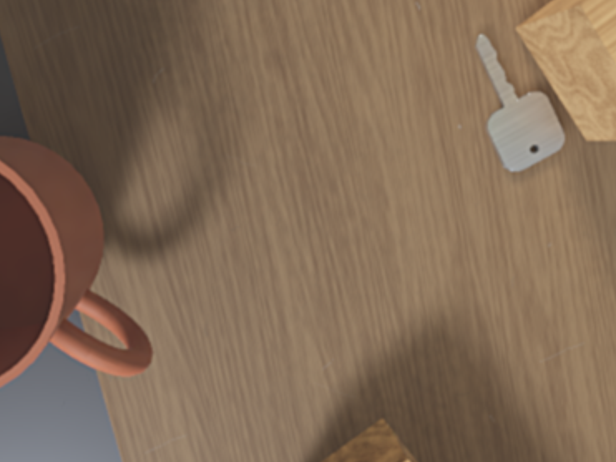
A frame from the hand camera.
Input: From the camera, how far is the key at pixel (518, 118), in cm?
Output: 34.8 cm
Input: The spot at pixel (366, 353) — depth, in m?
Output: 0.356 m
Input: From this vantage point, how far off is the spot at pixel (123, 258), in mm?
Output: 337 mm
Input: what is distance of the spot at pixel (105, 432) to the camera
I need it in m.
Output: 0.345 m
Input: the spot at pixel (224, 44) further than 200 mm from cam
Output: yes
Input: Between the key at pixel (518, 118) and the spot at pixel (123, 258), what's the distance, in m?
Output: 0.182 m
